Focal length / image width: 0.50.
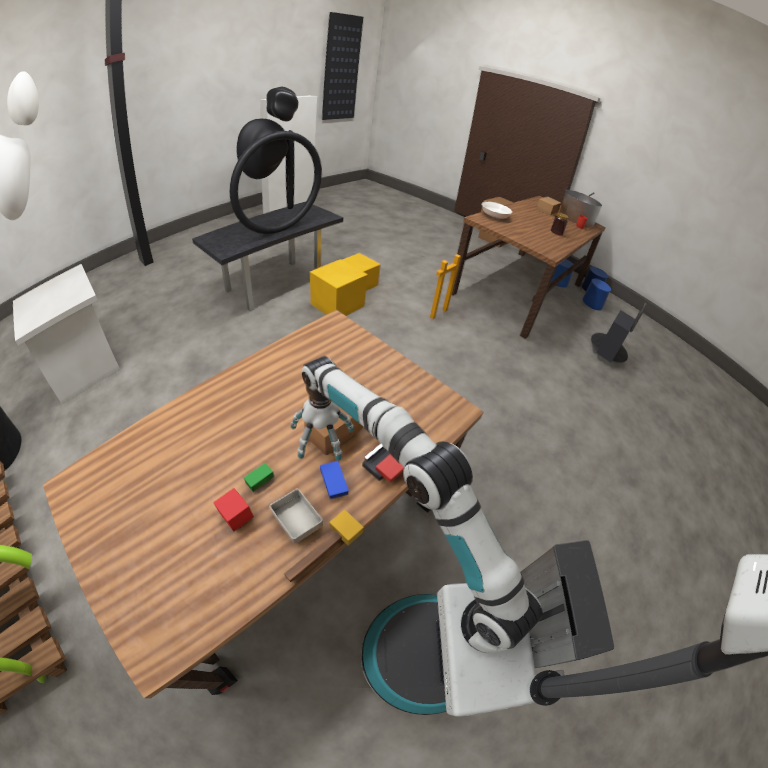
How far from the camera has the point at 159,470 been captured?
4.210 feet

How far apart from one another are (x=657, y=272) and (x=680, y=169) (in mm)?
1372

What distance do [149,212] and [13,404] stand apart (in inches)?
115.48

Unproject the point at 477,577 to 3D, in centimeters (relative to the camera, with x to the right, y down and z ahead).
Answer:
(17.1, 35.4, 63.4)

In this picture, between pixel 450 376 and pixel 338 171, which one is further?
pixel 338 171

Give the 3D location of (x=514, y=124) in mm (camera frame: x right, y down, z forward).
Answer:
(1717, -3415, 4103)

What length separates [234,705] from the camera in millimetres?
1318

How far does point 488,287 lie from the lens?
13.329ft

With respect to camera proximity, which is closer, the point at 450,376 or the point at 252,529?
the point at 252,529

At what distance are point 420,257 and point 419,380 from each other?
3.005 meters

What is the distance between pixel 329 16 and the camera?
372.8cm

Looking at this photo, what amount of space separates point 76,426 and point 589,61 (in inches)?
252.00

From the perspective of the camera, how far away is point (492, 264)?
4474 mm

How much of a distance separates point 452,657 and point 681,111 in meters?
5.233

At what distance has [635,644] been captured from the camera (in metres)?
1.614

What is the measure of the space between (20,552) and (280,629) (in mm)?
1438

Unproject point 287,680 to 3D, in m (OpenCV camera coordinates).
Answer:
(-0.470, 1.443, 1.459)

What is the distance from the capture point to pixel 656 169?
3273 mm

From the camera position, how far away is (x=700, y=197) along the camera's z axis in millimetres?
3045

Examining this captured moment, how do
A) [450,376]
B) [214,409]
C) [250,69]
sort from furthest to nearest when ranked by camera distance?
[250,69] → [450,376] → [214,409]

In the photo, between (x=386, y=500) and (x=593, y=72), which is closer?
(x=386, y=500)

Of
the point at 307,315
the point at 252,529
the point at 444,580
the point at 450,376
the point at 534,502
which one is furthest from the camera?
the point at 307,315

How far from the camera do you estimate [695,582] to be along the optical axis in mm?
1864
